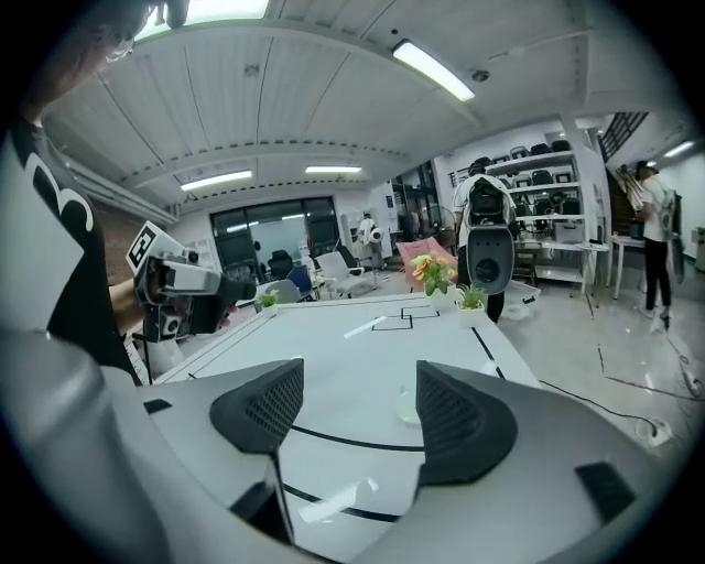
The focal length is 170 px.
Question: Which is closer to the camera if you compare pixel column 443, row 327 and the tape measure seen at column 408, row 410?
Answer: tape measure seen at column 408, row 410

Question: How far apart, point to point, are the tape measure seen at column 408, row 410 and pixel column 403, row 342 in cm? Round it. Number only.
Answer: 16

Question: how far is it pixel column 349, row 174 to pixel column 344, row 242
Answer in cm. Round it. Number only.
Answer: 204

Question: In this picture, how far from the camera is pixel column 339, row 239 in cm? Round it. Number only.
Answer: 513

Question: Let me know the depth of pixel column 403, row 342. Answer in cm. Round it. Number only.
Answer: 33

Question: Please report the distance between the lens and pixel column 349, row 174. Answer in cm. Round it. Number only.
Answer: 429

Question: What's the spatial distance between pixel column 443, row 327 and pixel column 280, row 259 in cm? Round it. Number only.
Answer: 321

